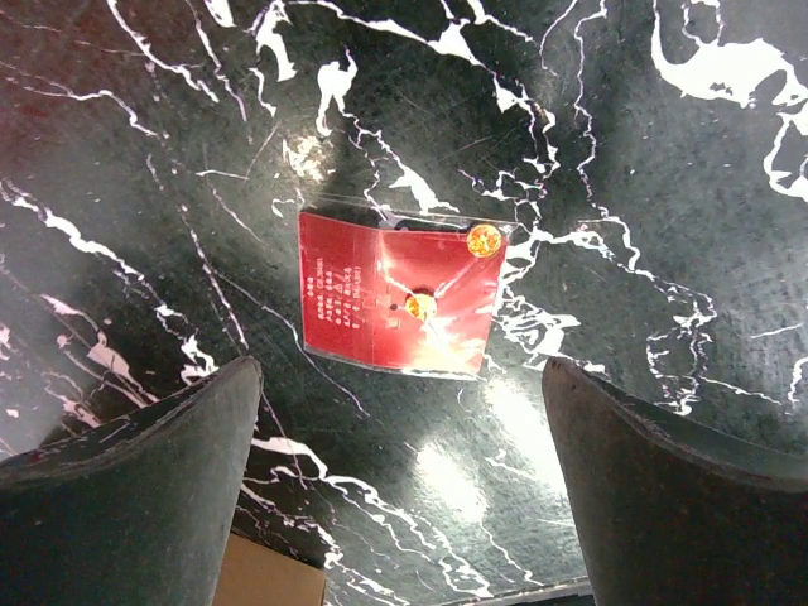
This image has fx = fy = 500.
Looking at the image, is the box at (259, 577) situated on the gripper's left or right?
A. left
B. right
A.
What's the straight-line gap from fingertip to the red packet at (399, 287)?
A. 101 millimeters
B. 59 millimeters
C. 173 millimeters
D. 34 millimeters
D.
